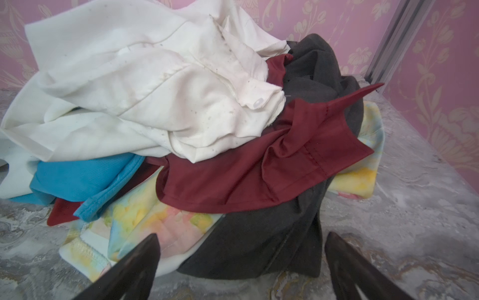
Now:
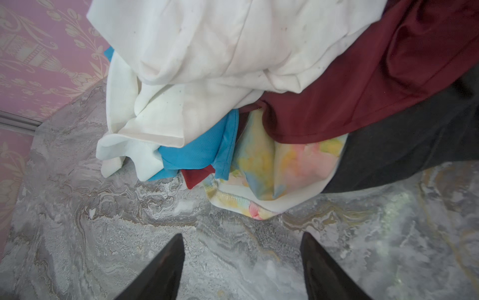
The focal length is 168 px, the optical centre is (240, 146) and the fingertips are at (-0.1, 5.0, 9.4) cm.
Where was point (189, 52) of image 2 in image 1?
[89, 84]
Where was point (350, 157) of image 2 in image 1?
[213, 237]
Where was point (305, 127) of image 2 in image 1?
[187, 194]
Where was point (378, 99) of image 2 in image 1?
[249, 193]
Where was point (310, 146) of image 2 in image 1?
[183, 213]
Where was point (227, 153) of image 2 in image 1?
[104, 192]
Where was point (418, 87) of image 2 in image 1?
[274, 194]
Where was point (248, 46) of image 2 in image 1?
[149, 106]
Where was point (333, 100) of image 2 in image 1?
[216, 180]
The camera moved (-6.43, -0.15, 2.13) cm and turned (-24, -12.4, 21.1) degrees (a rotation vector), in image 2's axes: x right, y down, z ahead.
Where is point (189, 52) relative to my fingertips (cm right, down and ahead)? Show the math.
In image 1: (89, 84)
Lens distortion: small
With the camera's turn undone = (89, 84) rotated by (24, 12.4, -21.1) degrees = (101, 67)
Shift in x = 101 - 189 = -88 px
Pixels from centre = 101 - 240 = -139 px
Depth = (focal length * move right - pixels from centre * move ahead) / shift = (168 * (-6.43) - (-139) * 2.13) / (-88) = (-1080.24 - (-296.07)) / (-88) = -784.17 / (-88) = 8.9 cm
Right of the camera ≈ -2.7 cm
Down from the camera ≈ -4.7 cm
Offset = (right, down, depth) - fingertips = (-2.7, -4.7, 8.9) - (-0.1, 5.0, 9.4) = (-2.6, -9.7, -0.5) cm
Between the fingers? no
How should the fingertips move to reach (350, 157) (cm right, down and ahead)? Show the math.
In image 1: (213, 237)
Lens distortion: small
With the camera's turn undone = (213, 237) rotated by (24, 12.4, -21.1) degrees = (269, 157)
Shift in x = 269 - 350 = -81 px
Pixels from centre = 269 - 240 = 29 px
Depth = (focal length * move right - pixels from centre * move ahead) / shift = (168 * (-6.43) - 29 * 2.13) / (-81) = (-1080.24 - 61.77) / (-81) = -1142.01 / (-81) = 14.1 cm
Right of the camera = (x - centre x) * depth / focal length = (350 - 240) * 14.1 / 168 = 9.2 cm
Down from the camera = (y - centre y) * depth / focal length = (157 - 146) * 14.1 / 168 = 0.9 cm
Offset = (right, down, depth) - fingertips = (9.2, 0.9, 14.1) - (-0.1, 5.0, 9.4) = (9.3, -4.1, 4.7) cm
Between the fingers? no
